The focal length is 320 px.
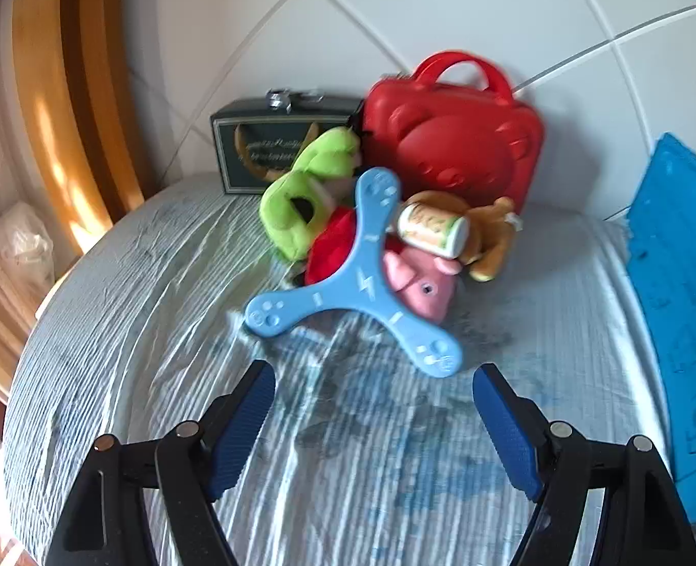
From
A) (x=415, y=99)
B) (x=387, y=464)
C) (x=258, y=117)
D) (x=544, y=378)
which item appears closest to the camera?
(x=387, y=464)

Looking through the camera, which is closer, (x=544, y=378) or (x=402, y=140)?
(x=544, y=378)

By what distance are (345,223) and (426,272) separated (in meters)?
0.11

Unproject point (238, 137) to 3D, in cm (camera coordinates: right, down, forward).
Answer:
(-19.3, -24.9, 48.0)

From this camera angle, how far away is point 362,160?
465mm

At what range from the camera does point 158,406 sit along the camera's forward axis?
29.6 cm

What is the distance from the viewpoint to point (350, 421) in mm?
298

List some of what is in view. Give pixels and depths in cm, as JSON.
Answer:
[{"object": "pink pig plush", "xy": [421, 285], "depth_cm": 33.6}, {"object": "red bear-face case", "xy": [454, 141], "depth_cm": 39.8}, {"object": "dark box", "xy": [265, 141], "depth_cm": 48.9}, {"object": "red plush", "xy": [331, 249], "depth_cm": 37.6}, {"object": "brown bear plush", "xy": [490, 238], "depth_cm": 36.1}, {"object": "green plush", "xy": [306, 192], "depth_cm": 37.4}]

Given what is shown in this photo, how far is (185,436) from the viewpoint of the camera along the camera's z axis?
72 mm

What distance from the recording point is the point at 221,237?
500 millimetres

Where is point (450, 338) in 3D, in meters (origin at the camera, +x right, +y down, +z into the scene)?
(0.107, 0.058, 0.315)

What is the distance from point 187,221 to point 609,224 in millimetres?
946

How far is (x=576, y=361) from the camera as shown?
329mm

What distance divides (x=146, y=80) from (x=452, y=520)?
923 millimetres

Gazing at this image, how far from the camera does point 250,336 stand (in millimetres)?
368

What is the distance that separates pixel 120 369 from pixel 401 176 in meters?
0.49

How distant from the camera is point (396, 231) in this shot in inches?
14.33

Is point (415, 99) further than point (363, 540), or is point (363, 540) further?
point (415, 99)
